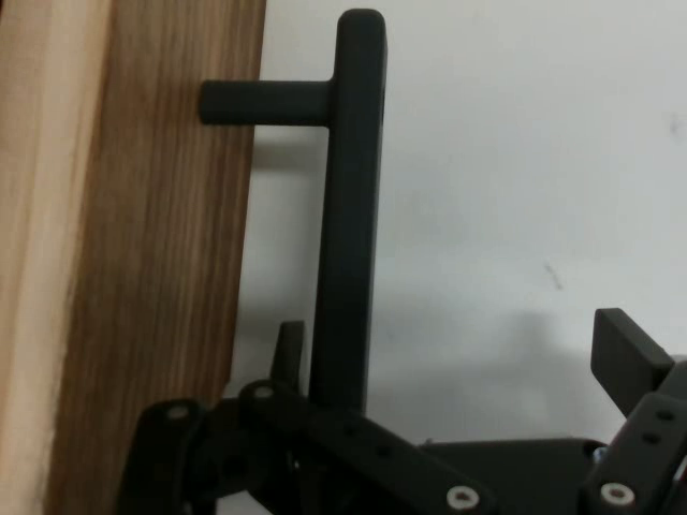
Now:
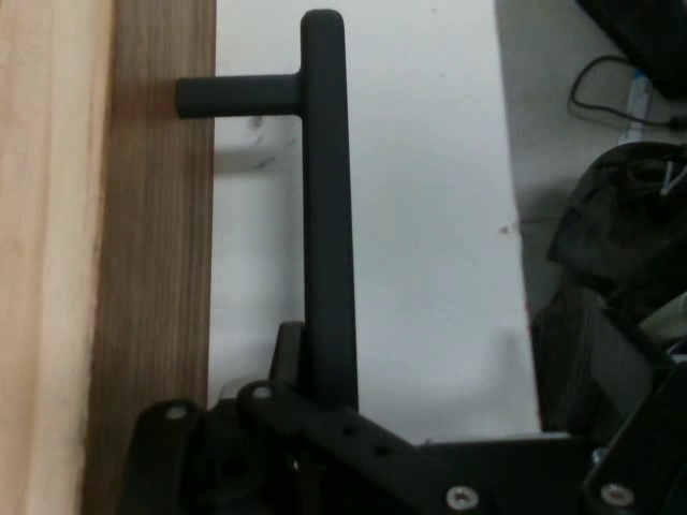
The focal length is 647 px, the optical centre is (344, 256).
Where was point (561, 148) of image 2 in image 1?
out of view
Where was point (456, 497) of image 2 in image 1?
on the gripper
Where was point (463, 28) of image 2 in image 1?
out of view
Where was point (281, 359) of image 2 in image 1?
on the gripper
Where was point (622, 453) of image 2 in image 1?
on the gripper
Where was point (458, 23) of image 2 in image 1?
out of view
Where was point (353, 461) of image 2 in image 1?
on the gripper
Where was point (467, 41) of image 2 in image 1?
out of view
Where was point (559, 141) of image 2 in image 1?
out of view
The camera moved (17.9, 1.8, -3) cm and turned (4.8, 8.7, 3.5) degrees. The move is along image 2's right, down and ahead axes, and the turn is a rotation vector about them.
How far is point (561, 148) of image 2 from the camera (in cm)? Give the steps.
Same point in image 1: out of view, so can't triangulate
Depth by eye ≈ 87.7 cm
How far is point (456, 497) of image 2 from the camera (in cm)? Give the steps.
Same point in image 1: it moves with the camera, so can't triangulate
Depth by eye ≈ 9.4 cm
